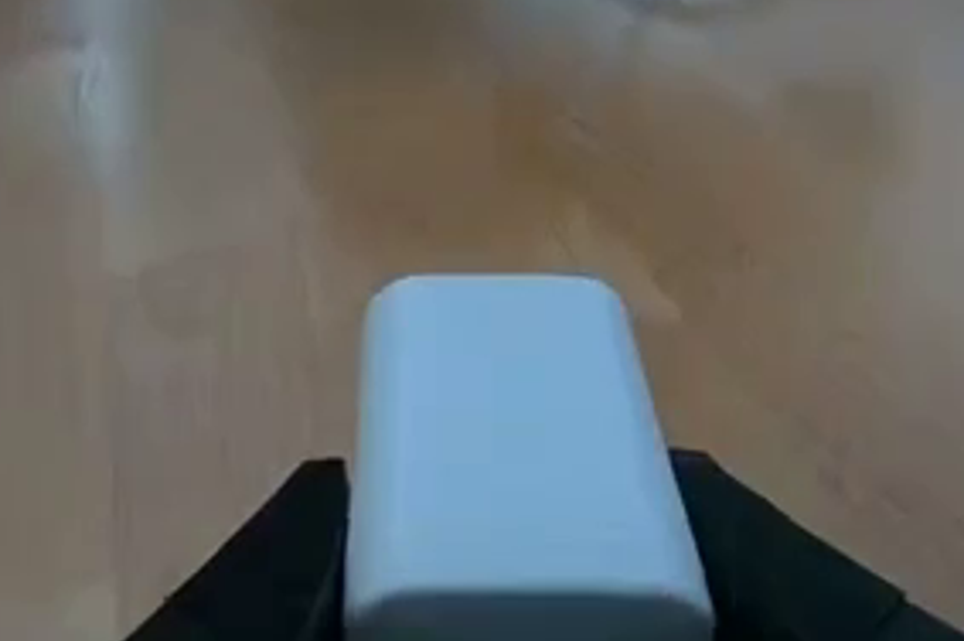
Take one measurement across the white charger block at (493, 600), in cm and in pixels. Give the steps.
True size: about 2.3 cm
Edge pixels: (345, 600), (710, 600)
Size in pixels = 710 - 345 = 365 px
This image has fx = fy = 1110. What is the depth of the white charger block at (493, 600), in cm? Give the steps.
Depth = focal length * true size / size in pixels = 1110 * 2.3 / 365 = 7.0 cm
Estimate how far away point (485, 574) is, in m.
0.068
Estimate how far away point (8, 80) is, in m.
0.297
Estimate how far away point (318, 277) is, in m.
0.188
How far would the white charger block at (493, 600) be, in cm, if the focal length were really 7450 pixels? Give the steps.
Depth = focal length * true size / size in pixels = 7450 * 2.3 / 365 = 46.9 cm
